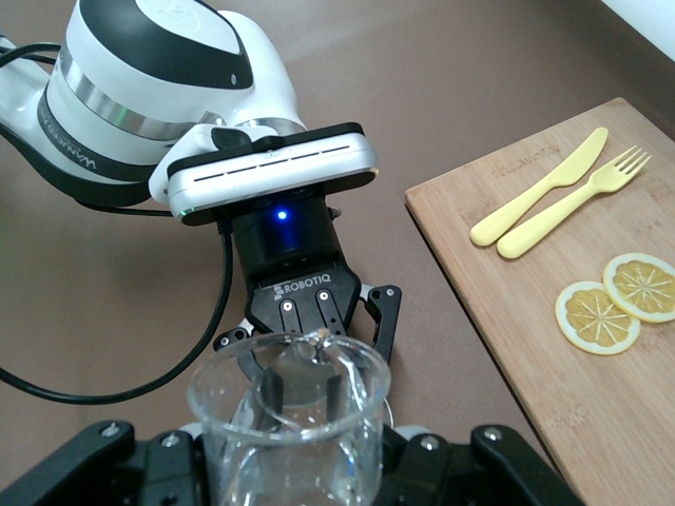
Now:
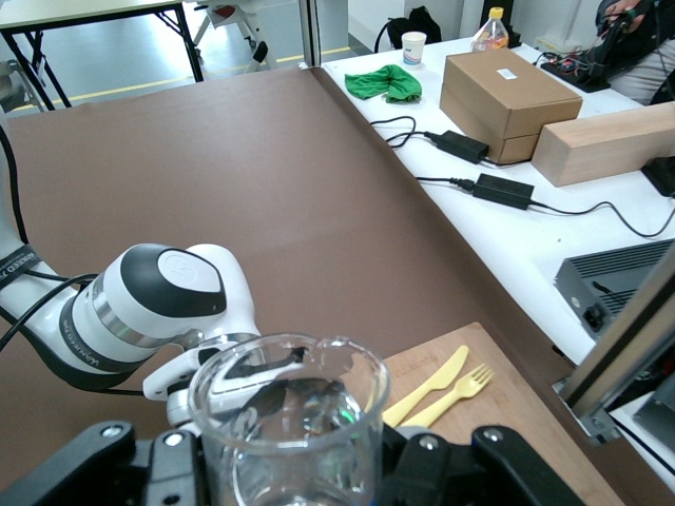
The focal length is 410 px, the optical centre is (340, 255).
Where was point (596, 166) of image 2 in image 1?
out of view
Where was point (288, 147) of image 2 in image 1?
out of view
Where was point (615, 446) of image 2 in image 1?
out of view
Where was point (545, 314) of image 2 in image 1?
out of view
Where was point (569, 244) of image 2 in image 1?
out of view
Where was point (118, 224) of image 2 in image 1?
hidden
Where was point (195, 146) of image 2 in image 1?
out of view
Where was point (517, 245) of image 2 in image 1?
out of view
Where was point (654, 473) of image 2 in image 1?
out of view
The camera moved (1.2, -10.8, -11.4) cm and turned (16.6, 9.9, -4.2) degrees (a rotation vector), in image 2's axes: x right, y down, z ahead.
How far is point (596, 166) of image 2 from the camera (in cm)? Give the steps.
In image 1: out of view, so can't triangulate
Depth ≈ 81.0 cm
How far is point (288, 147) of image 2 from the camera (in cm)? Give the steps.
In image 1: out of view, so can't triangulate
Depth ≈ 95.3 cm
